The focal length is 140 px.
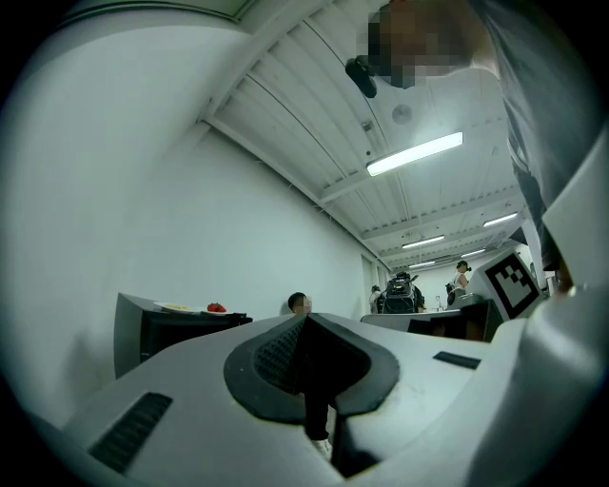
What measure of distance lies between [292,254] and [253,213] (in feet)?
2.25

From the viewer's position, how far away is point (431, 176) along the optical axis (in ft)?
5.78

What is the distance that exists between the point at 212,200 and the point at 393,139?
7.027ft

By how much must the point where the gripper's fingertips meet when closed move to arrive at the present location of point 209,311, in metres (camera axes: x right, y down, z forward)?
(-0.351, 0.190, 0.325)

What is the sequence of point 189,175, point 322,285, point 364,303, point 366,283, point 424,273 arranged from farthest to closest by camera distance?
point 424,273 → point 366,283 → point 364,303 → point 322,285 → point 189,175

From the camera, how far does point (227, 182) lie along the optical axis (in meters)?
1.31

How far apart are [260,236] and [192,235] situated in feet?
2.18

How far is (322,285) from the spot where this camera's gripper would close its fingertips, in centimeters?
210.5

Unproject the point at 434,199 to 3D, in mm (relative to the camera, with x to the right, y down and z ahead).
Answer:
(2536, -883, 2195)

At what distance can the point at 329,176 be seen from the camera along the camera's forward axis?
6.689 ft

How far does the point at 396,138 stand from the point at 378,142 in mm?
238

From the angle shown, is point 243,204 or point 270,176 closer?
point 243,204

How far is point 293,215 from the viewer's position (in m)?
1.97

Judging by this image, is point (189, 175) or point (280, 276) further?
point (280, 276)

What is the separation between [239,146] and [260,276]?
1.58m

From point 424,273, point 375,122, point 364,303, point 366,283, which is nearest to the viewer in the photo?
point 375,122

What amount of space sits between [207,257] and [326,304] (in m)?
1.76

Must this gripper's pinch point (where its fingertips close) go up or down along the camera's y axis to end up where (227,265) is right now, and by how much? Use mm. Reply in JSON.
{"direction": "down", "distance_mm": 137}

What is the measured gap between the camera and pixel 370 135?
1395mm

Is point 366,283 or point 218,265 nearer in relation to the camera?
point 218,265

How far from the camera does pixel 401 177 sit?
74.95 inches

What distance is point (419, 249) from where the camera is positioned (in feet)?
13.17

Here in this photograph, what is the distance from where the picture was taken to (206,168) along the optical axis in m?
1.14

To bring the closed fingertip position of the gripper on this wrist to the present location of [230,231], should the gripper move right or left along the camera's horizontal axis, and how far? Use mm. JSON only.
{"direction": "left", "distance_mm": 701}

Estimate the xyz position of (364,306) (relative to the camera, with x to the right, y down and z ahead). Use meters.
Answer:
(1.474, 1.549, 3.237)

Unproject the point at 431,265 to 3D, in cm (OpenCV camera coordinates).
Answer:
(463.5, 79.9, 425.3)

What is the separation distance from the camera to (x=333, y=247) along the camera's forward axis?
262.0 centimetres
